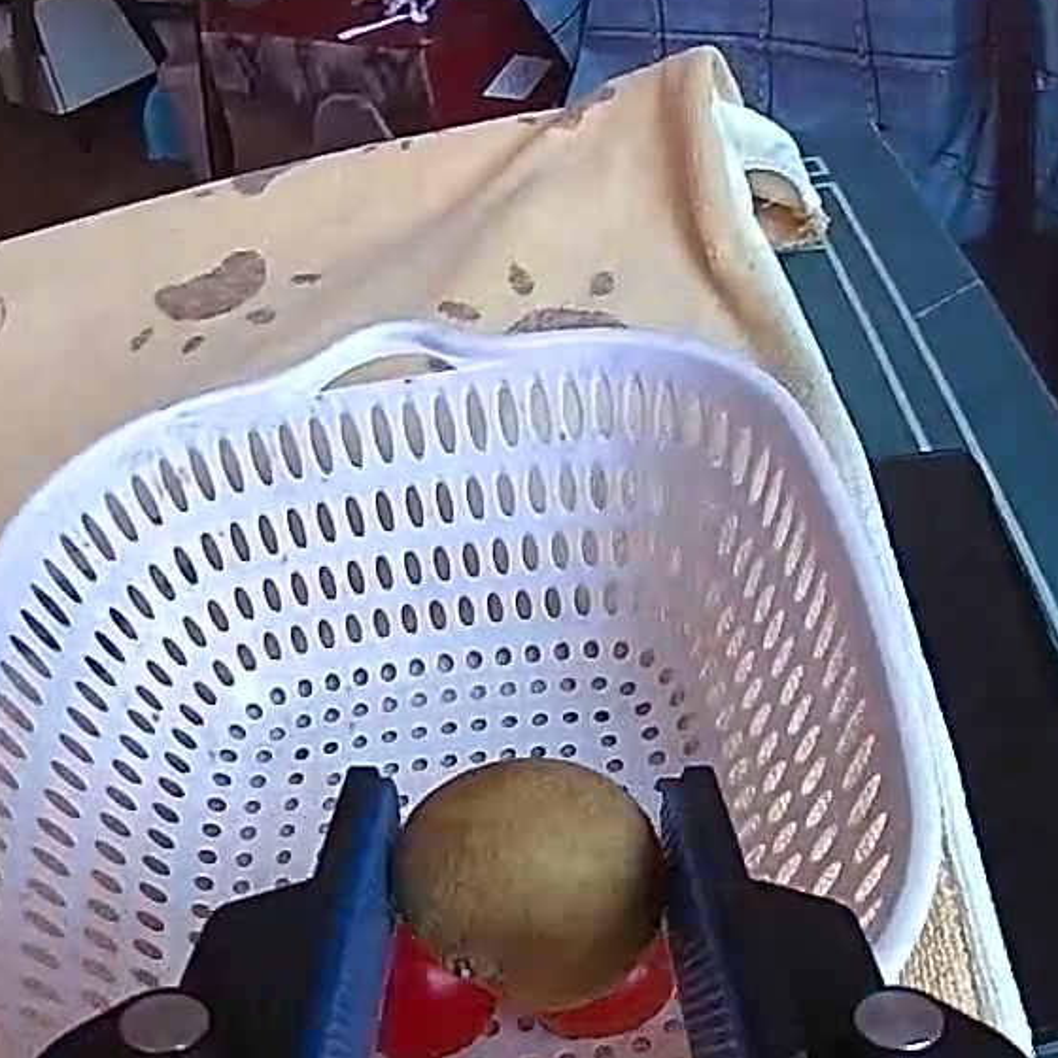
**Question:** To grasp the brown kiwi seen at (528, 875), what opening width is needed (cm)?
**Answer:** About 2.7 cm.

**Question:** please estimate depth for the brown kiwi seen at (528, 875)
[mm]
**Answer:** The brown kiwi seen at (528, 875) sits about 110 mm away.

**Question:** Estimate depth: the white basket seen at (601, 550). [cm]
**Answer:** About 26.3 cm from the camera.

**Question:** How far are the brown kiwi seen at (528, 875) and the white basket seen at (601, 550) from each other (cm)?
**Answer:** Close to 15.7 cm.

